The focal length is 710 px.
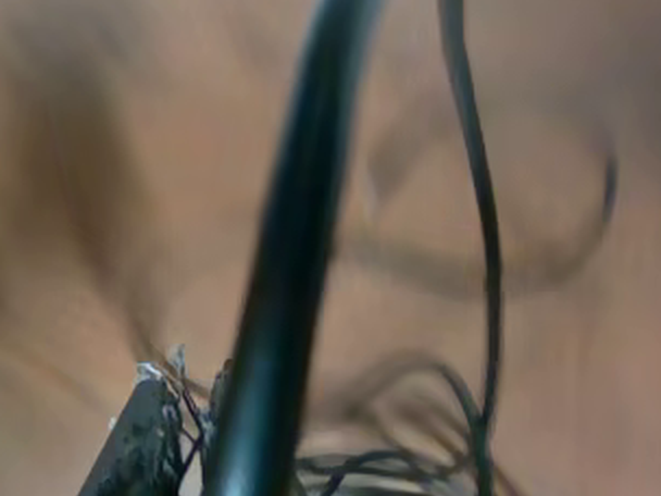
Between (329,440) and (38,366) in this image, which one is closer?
(329,440)

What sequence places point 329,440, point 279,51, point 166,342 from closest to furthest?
point 329,440 < point 166,342 < point 279,51

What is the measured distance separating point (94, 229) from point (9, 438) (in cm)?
14.0

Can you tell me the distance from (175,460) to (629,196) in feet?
1.222

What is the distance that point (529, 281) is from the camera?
1.306 feet

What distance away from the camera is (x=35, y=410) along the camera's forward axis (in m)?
0.417

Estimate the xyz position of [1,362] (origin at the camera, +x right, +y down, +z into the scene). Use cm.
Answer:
(-21.1, 7.5, 42.8)

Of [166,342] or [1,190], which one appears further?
[1,190]

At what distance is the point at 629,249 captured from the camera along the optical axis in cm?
39.6

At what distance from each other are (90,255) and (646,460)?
1.039ft

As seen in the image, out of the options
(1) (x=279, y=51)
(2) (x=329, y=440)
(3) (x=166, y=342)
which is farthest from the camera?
(1) (x=279, y=51)

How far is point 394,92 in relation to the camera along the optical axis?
0.436 m

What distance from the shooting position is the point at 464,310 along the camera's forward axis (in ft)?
1.309

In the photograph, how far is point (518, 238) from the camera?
0.404 metres

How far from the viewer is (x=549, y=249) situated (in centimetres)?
40.1

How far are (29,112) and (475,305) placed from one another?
32.3 cm

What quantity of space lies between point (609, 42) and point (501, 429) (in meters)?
0.220

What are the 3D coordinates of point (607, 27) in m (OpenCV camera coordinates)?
(0.152, -0.125, 0.426)

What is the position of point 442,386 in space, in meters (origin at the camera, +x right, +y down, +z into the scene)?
(0.055, 0.070, 0.390)

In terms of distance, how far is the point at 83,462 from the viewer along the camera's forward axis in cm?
40.5

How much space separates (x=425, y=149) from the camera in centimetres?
42.4

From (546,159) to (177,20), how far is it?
25.3 centimetres

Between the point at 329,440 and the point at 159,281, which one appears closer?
the point at 329,440
